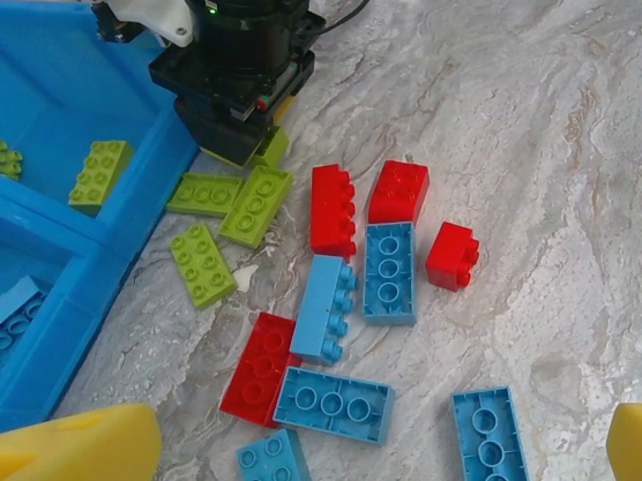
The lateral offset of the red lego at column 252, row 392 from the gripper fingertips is three inches left.
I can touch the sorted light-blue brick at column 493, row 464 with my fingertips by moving two inches right, five inches down and four inches forward.
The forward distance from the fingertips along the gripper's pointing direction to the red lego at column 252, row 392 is six inches.
